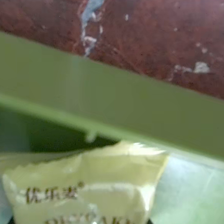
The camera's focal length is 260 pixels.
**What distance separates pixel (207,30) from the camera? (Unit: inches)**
roughly 3.3 in

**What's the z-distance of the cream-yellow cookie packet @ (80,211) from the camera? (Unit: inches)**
roughly 3.0 in

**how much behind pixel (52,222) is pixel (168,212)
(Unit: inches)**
roughly 1.3 in

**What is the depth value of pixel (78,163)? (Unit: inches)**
roughly 3.0 in

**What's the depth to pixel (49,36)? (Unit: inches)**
roughly 3.2 in

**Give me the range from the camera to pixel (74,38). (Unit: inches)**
roughly 3.2 in

